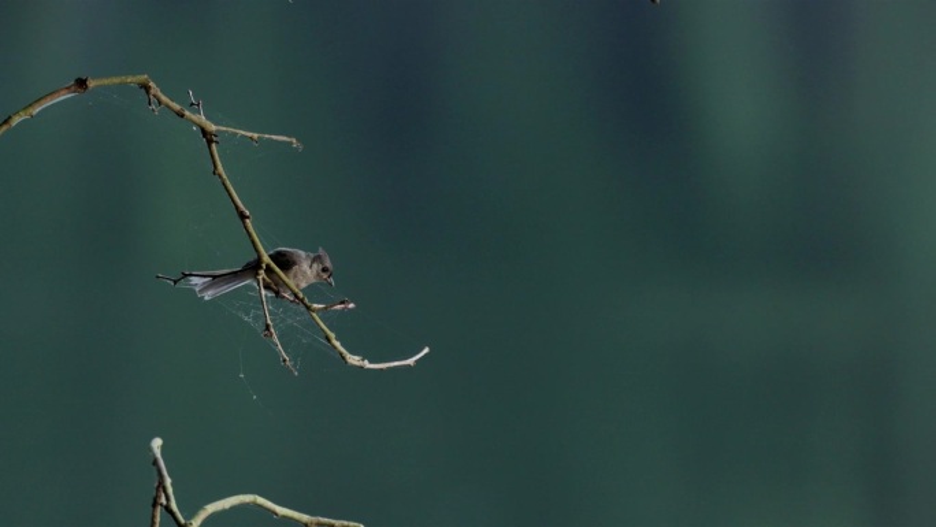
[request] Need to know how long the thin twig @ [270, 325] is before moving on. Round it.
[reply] 8 centimeters
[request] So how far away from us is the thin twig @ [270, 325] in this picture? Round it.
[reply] 107 centimeters
